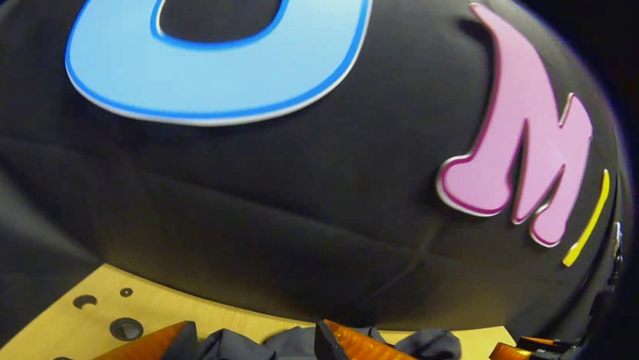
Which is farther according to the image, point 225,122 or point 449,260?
point 449,260

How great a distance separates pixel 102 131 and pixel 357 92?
24.9cm

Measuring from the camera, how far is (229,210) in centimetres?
22.8

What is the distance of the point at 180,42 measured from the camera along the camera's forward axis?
0.156m

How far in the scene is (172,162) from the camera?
0.660 feet

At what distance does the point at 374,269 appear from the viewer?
0.889 ft

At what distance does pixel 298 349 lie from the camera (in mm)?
285

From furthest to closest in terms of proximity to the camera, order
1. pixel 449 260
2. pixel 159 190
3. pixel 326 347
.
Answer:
1. pixel 449 260
2. pixel 159 190
3. pixel 326 347

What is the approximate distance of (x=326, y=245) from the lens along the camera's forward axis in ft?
0.825

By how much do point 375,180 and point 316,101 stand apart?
0.092m

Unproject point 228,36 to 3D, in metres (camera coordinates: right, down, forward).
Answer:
(-0.062, -0.137, 0.162)

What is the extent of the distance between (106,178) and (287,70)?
0.234 m

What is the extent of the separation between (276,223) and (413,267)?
0.588 ft

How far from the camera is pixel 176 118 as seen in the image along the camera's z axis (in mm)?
179

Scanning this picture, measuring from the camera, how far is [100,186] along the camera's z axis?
0.680ft

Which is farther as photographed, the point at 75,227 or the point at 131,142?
the point at 75,227

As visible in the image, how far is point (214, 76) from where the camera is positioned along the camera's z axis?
0.562 ft

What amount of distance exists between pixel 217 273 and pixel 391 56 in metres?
0.340

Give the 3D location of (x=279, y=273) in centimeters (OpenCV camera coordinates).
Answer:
(-4.5, 12.8, 27.6)

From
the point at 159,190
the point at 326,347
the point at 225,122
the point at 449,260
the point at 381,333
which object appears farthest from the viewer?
the point at 381,333

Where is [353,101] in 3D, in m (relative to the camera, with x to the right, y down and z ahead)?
(0.030, -0.073, 0.193)

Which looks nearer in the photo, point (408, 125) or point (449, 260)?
point (408, 125)

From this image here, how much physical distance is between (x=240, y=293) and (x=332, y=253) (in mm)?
164
